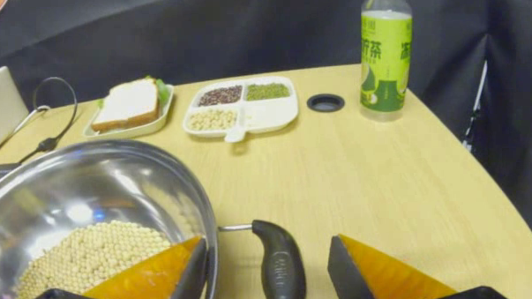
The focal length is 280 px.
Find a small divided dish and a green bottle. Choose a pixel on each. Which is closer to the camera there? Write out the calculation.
Small divided dish: at (256, 116), depth ≈ 38.1 cm
Green bottle: at (385, 15), depth ≈ 26.4 cm
Depths: 26.4 < 38.1
Closer: green bottle
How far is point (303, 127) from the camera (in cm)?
36.2
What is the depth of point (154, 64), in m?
0.658
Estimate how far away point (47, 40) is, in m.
0.566
